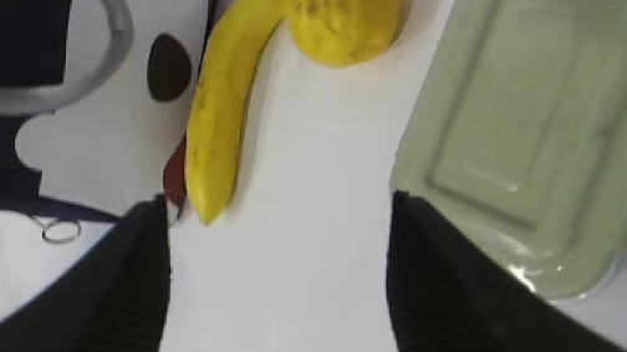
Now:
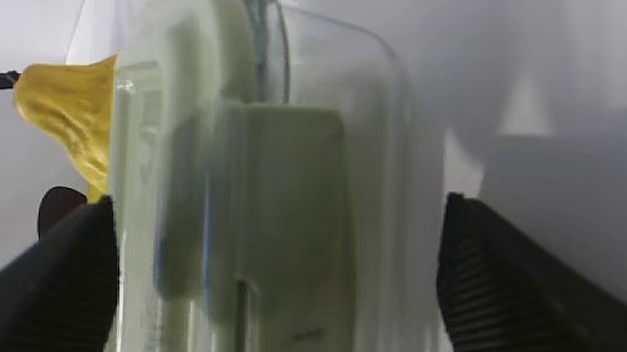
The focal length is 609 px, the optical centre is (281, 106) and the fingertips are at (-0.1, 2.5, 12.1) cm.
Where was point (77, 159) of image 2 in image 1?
[312, 18]
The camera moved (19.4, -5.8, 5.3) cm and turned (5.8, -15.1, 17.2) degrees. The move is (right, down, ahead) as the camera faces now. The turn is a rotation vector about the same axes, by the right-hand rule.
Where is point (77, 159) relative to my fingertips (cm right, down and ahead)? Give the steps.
In image 1: (312, 18)
Lens distortion: small
With the camera's turn undone = (312, 18) rotated by (-5.8, 15.1, -17.2) degrees = (456, 47)
Disparity in x = 456 - 77 = 379 px
Pixels from centre = 456 - 281 = 175 px
Depth = (focal length * move right - pixels from centre * move ahead) / disparity = (609 * 19.4 - 175 * 5.3) / 379 = (11814.6 - 927.5) / 379 = 10887.1 / 379 = 28.7 cm
Right of the camera = (x - centre x) * depth / focal length = (77 - 281) * 28.7 / 609 = -9.6 cm
Down from the camera = (y - centre y) * depth / focal length = (159 - 106) * 28.7 / 609 = 2.5 cm
From the fingertips = (right, down, depth) - fingertips = (-9.6, 2.5, 28.7) - (-0.1, 2.5, 12.1) = (-9.5, 0.0, 16.6) cm
Would closing now pinch that exact spot? no
